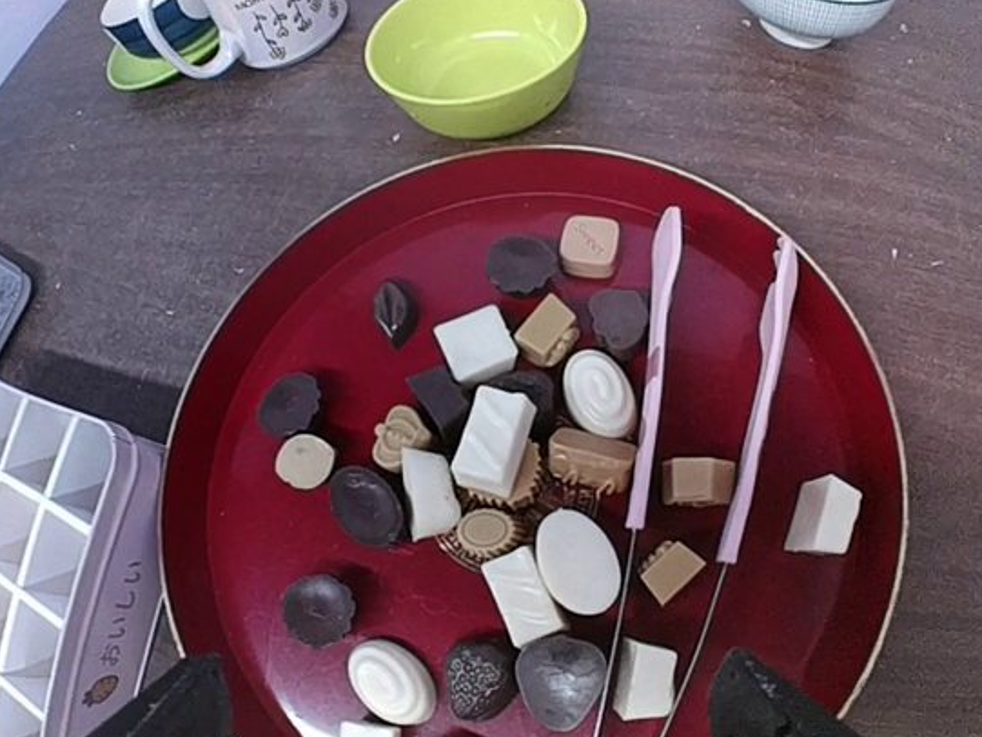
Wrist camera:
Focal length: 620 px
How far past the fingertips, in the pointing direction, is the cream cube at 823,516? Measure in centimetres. 8.2 cm.
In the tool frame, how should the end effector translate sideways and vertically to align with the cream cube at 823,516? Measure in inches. 4.9 in right, 1.3 in down.
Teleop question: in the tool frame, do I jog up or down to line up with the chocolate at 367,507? Down.
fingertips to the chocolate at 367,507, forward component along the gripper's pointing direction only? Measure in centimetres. 12.7 cm.
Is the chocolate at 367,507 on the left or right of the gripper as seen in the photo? Left.
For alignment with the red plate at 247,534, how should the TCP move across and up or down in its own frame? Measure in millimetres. 94 mm left, 84 mm down.
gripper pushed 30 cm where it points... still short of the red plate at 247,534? Nope.
